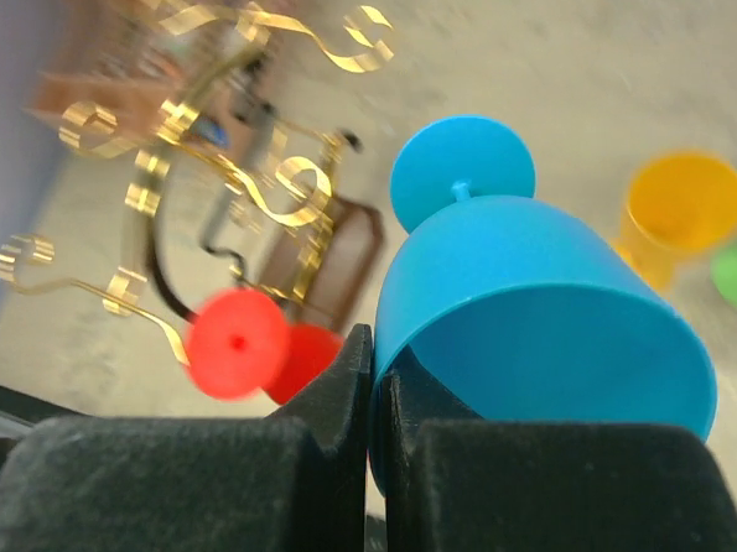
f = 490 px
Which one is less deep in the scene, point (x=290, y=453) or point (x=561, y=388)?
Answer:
I'd say point (x=290, y=453).
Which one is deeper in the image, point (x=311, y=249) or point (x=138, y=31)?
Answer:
Farther: point (x=138, y=31)
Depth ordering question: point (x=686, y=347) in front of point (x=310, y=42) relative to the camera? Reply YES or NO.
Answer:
YES.
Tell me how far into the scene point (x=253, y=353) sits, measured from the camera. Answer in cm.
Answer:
About 31.9cm.
